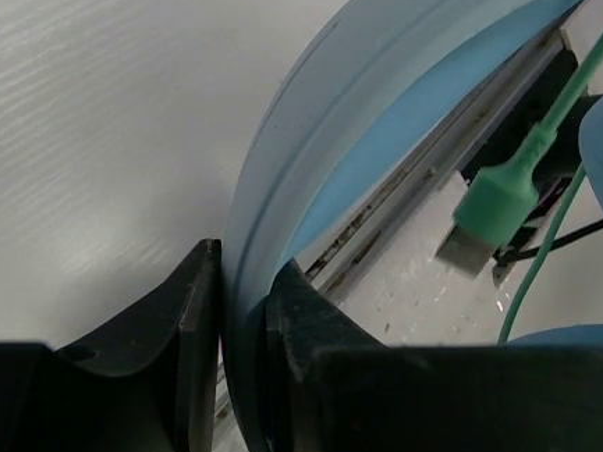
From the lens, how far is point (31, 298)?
0.22 m

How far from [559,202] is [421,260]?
18.7cm

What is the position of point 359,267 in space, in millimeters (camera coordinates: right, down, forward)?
(35, 25, 339)

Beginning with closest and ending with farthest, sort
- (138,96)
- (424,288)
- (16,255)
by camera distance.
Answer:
(16,255), (138,96), (424,288)

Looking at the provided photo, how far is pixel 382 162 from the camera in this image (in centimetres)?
13.9

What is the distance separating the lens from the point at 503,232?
0.514 feet

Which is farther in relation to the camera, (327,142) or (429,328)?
(429,328)

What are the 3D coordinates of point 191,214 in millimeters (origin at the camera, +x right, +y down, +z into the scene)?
(-54, -6, 264)

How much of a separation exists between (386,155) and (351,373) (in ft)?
0.36

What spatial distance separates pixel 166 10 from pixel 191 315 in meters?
0.20

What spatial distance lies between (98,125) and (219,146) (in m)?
0.06

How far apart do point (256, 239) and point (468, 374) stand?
73 millimetres

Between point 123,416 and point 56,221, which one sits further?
point 56,221

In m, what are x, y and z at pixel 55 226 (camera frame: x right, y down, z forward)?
(-0.104, 0.000, 0.222)

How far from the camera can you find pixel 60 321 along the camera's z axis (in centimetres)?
22.6

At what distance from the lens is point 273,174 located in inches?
4.06

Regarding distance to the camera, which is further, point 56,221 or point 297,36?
point 297,36

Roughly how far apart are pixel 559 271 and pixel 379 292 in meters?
0.23

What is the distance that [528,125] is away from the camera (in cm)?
44.6

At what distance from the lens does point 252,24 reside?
28.1 cm

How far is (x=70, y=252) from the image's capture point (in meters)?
0.23

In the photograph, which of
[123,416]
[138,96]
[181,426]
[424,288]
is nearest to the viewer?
[123,416]

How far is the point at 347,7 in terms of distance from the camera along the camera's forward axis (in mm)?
113
